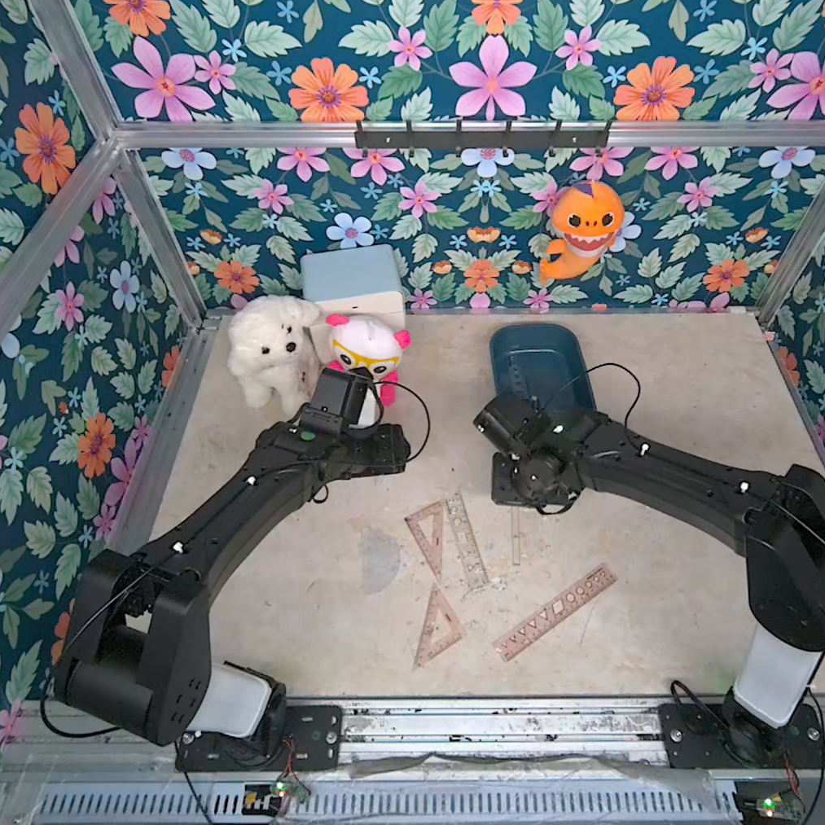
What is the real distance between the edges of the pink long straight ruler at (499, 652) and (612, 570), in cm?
20.5
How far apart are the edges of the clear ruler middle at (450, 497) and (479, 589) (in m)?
0.146
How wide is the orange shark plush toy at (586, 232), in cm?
10.3
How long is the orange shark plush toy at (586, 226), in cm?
15.4
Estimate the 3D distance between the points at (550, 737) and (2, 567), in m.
0.733
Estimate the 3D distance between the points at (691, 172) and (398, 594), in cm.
84.6
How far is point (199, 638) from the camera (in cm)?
44.6
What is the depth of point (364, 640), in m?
0.837
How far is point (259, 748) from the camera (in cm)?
68.1
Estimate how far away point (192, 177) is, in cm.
103.4
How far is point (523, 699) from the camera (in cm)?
79.1
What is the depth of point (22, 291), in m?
0.738
